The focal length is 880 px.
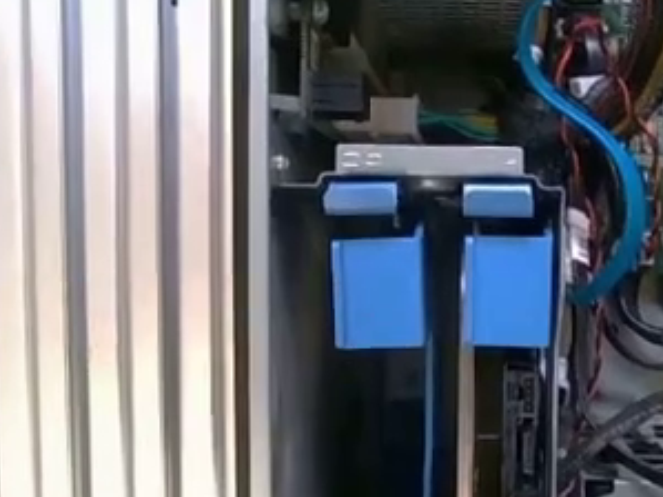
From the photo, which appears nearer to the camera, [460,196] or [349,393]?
[460,196]

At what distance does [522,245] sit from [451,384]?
56mm

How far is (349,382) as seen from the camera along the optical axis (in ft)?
1.064

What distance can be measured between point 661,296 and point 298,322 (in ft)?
0.556

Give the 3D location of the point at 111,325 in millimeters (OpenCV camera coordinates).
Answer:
(-88, 32, 375)

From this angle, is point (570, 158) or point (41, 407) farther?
point (41, 407)

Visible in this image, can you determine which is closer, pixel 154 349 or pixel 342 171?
pixel 342 171

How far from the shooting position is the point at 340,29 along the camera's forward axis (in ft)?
0.789

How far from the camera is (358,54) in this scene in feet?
0.842

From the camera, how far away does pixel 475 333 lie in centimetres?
20.5

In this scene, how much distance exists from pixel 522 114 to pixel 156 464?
8.16 inches

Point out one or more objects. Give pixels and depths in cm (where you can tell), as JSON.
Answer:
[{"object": "blue wire", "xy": [526, 58]}, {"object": "disk", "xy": [513, 298], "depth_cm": 20.4}]

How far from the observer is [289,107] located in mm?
217

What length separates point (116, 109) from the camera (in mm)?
377

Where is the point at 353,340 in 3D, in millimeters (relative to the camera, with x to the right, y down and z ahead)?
(6, 22, 209)

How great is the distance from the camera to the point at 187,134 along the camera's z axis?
1.227 feet

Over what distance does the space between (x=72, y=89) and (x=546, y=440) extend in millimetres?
254

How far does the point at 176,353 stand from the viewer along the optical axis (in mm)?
372
